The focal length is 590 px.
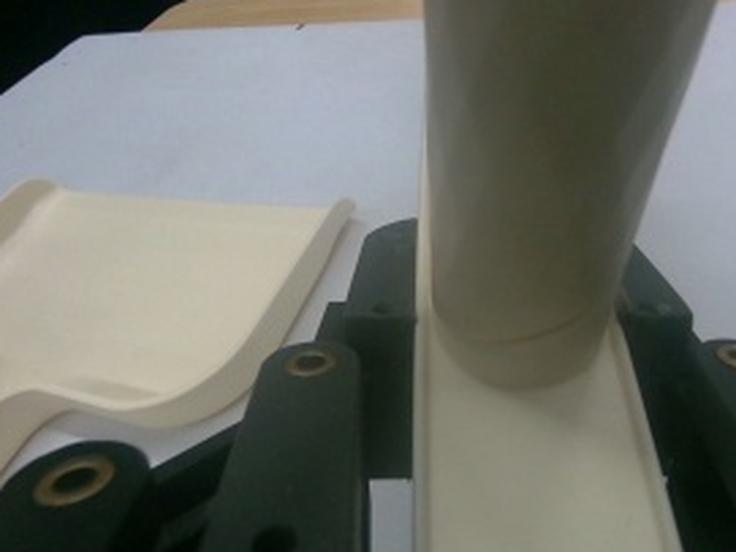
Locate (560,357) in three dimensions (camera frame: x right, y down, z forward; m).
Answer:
(0.026, 0.011, 0.078)

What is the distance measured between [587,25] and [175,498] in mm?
66

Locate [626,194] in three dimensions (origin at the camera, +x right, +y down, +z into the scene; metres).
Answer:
(0.030, -0.009, 0.065)

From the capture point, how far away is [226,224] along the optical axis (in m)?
0.256

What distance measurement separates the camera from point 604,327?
0.268ft

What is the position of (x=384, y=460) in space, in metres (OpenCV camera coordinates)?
(0.003, 0.026, 0.084)

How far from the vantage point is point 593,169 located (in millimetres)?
60

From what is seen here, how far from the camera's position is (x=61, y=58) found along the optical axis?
0.460m

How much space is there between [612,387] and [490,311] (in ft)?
0.066

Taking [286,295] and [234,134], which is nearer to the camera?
[286,295]

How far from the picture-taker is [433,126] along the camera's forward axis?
2.68 inches

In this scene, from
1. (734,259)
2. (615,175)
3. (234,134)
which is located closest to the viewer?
(615,175)

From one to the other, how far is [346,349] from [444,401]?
15 millimetres

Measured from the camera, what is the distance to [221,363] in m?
0.181

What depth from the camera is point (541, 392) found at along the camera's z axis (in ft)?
0.255

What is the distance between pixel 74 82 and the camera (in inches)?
16.43

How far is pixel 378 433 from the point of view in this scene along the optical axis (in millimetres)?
84

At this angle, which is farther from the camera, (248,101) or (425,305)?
(248,101)

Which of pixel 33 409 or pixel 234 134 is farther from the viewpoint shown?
pixel 234 134

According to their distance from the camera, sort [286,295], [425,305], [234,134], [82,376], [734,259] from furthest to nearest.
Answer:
[234,134]
[82,376]
[286,295]
[734,259]
[425,305]

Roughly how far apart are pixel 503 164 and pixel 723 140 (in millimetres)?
185

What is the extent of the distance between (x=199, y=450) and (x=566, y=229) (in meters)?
0.051
